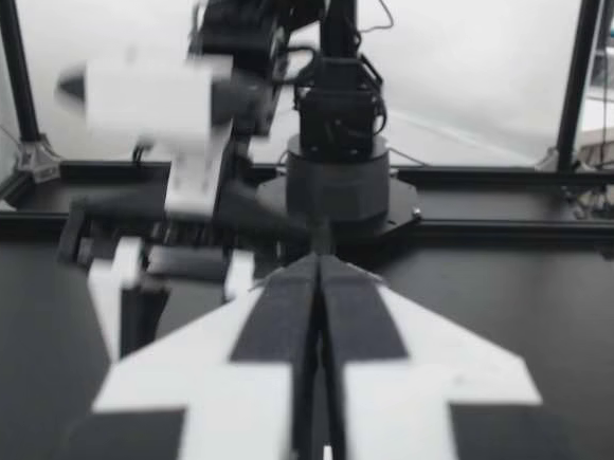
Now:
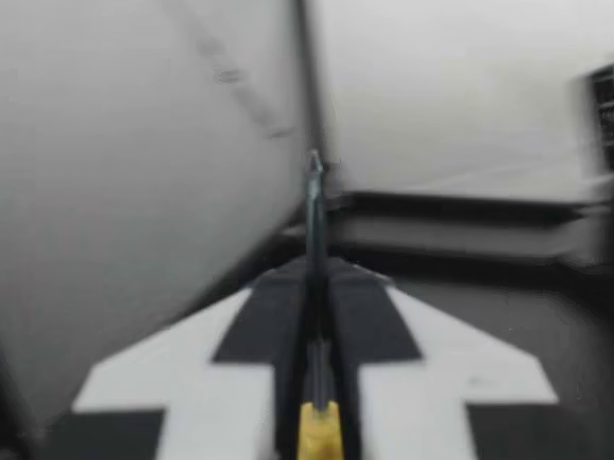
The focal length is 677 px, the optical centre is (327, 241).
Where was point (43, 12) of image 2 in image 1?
out of view
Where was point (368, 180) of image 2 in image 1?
[80, 150]
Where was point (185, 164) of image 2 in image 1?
out of view
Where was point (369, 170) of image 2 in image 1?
[80, 140]
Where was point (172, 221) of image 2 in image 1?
out of view
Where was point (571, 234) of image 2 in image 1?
[265, 193]
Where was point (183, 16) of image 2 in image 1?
out of view
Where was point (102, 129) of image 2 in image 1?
out of view
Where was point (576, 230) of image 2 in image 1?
[270, 188]
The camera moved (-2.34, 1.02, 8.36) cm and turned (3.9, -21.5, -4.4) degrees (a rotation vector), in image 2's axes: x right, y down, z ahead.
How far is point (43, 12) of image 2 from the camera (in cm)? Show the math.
Match in image 1: out of view, so can't triangulate
Depth by eye: about 42.8 cm
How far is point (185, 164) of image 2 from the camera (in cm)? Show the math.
Match in image 1: out of view, so can't triangulate
Depth by eye: about 60.4 cm
